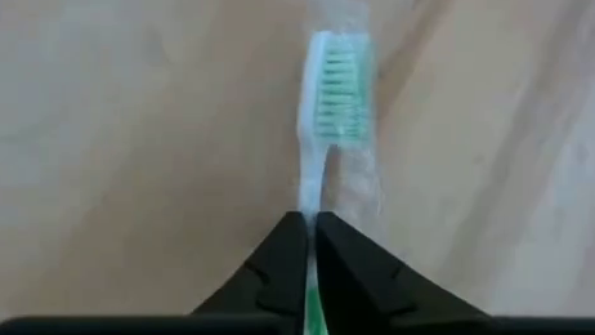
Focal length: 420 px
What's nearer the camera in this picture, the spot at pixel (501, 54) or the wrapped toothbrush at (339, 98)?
wrapped toothbrush at (339, 98)
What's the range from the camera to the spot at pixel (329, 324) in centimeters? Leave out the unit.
9.2
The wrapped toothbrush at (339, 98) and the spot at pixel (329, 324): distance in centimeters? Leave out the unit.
6.0
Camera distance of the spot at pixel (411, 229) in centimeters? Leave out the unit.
12.8
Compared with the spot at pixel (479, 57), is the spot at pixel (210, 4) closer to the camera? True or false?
true
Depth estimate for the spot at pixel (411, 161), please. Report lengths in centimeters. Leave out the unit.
12.9
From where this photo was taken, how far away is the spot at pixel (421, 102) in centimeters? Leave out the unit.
13.1
